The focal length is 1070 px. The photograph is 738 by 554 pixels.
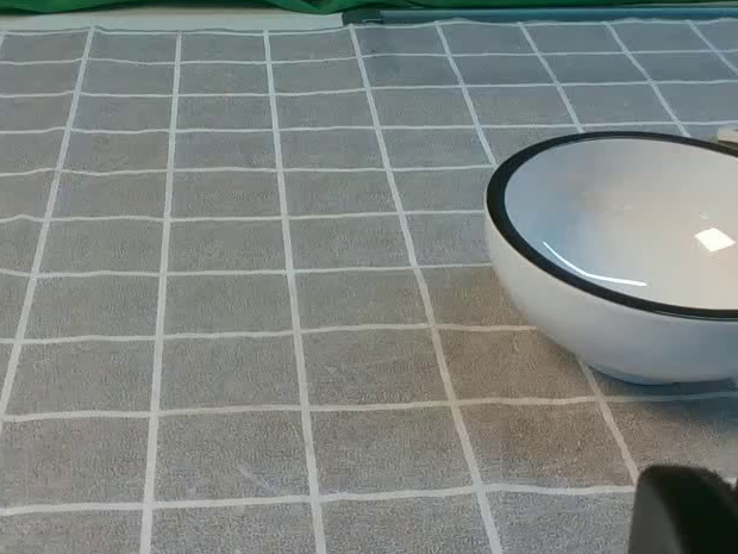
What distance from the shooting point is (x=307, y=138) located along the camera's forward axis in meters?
0.501

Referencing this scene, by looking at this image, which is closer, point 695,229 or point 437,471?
point 437,471

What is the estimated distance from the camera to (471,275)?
0.416 meters

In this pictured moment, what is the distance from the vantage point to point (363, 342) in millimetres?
378

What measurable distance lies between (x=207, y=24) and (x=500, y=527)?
389 millimetres

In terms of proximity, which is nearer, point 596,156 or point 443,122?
point 596,156

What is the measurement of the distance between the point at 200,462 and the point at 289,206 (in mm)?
152

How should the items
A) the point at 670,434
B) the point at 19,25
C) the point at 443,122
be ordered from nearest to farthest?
the point at 670,434 < the point at 443,122 < the point at 19,25

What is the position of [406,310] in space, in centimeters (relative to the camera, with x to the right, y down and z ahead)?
(1.4, 1.2, 39.5)

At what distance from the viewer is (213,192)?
45.9 centimetres

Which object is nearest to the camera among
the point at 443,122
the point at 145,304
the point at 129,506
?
the point at 129,506

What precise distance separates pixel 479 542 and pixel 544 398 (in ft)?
0.226

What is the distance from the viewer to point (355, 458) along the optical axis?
332mm

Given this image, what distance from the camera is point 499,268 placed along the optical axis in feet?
1.154

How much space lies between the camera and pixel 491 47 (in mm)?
597

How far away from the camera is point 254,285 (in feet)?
1.323

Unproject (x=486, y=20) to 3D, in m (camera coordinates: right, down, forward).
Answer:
(0.067, -0.148, 0.625)

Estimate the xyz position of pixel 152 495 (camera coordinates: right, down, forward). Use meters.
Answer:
(-0.064, 0.065, 0.316)

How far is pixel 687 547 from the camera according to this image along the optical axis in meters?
0.100

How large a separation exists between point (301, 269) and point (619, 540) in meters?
0.160

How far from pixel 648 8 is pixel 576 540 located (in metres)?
0.420

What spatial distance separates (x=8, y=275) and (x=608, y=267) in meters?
0.223

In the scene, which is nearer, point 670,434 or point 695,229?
point 670,434
